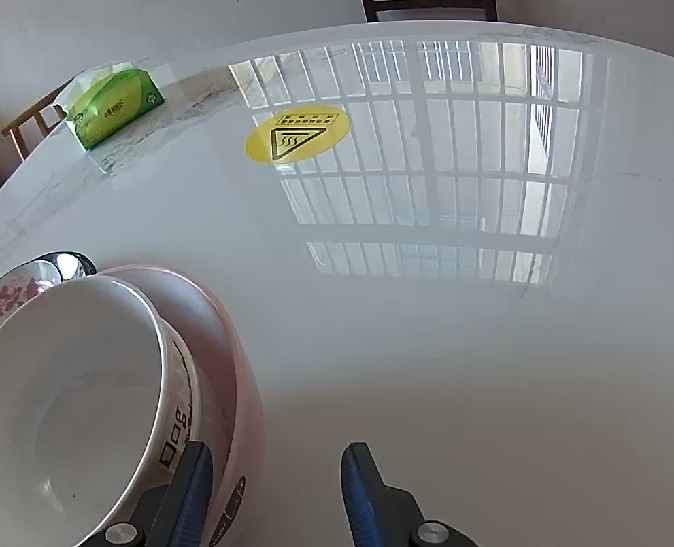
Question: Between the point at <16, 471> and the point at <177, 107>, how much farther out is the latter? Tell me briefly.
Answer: by 37.6 centimetres

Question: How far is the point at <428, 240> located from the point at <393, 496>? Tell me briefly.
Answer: approx 18.1 centimetres

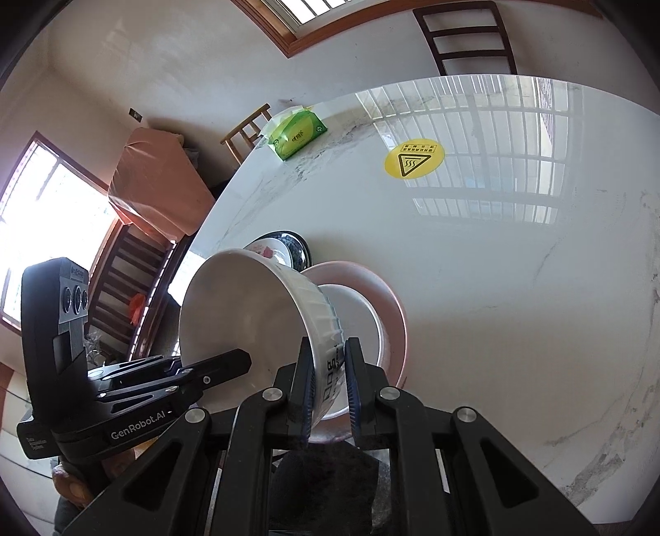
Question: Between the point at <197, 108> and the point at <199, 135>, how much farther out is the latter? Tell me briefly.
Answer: by 33.1 centimetres

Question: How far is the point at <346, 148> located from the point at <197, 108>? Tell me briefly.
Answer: approx 179.4 centimetres

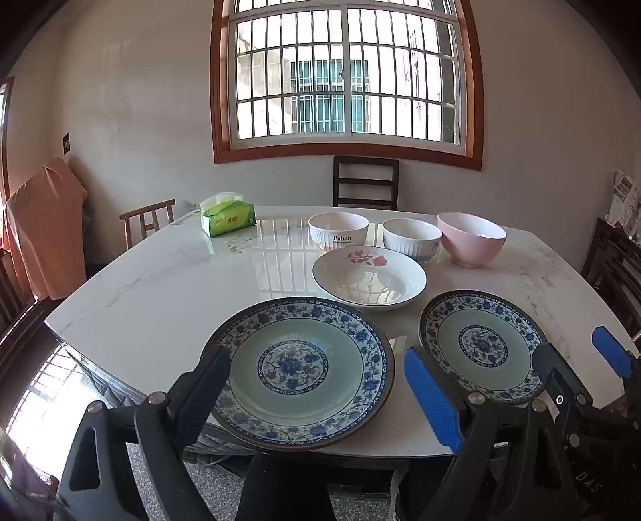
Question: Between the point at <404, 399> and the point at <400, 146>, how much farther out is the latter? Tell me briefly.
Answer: by 88.6 centimetres

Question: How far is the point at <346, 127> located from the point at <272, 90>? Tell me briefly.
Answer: approx 53.7 centimetres

